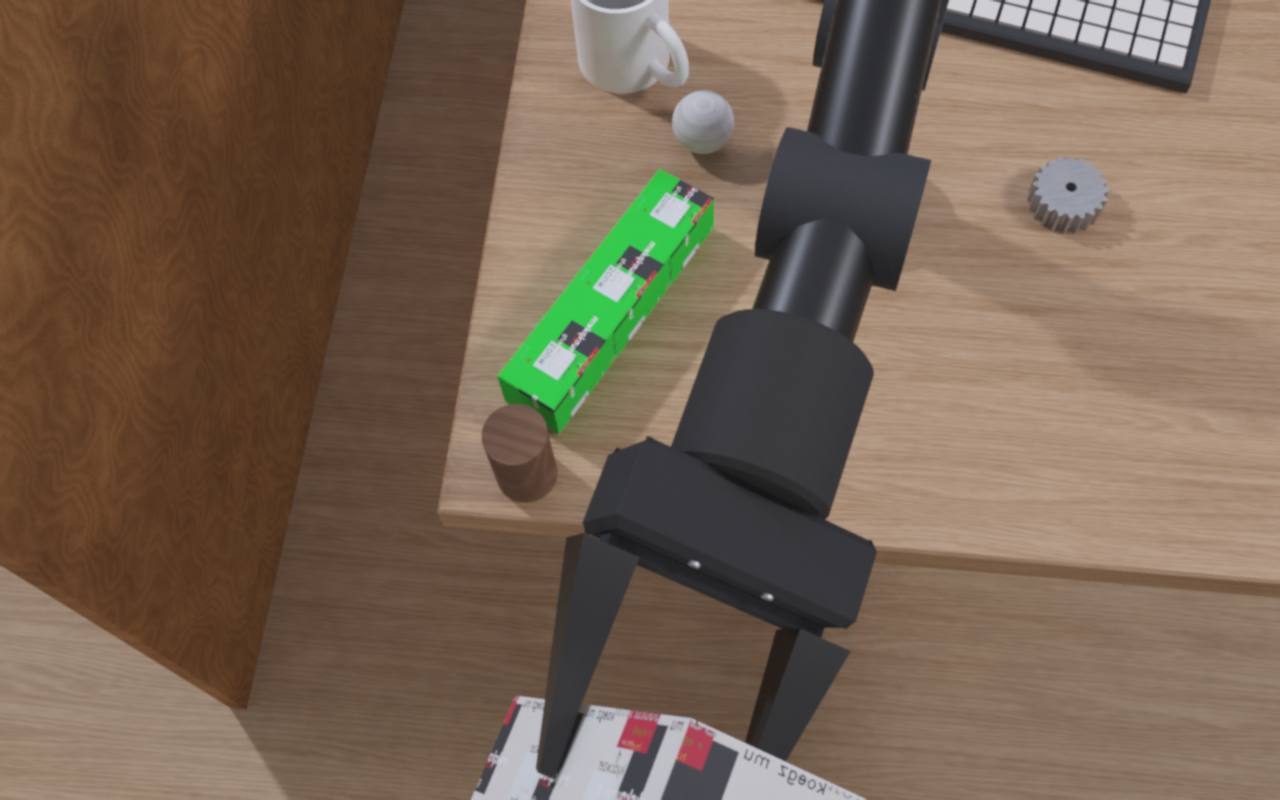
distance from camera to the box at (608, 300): 83.0 centimeters
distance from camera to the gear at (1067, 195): 87.1 centimeters
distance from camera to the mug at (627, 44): 89.6 centimeters
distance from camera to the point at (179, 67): 120.8 centimeters
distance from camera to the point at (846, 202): 55.7 centimeters
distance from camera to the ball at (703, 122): 88.4 centimeters
